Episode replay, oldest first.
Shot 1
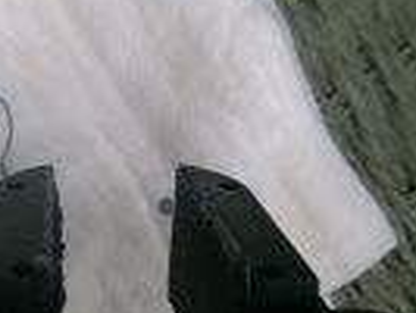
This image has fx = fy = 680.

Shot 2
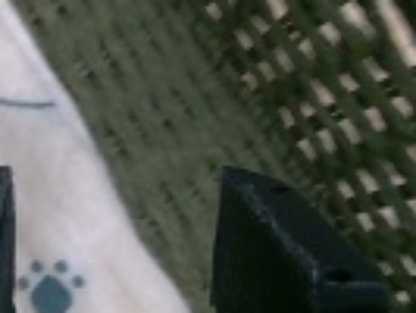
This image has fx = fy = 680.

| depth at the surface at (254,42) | 21.1 centimeters |
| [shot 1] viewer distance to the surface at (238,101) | 13.1 centimeters |
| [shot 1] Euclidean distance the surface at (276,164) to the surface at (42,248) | 6.6 centimeters |
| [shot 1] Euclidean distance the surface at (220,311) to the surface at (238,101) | 5.8 centimeters |
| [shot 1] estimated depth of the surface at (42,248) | 7.7 centimeters |
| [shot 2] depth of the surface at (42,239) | 17.3 centimeters |
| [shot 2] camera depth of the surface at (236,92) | 22.7 centimeters |
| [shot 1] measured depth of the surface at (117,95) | 12.7 centimeters |
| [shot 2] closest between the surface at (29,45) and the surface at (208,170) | the surface at (29,45) |
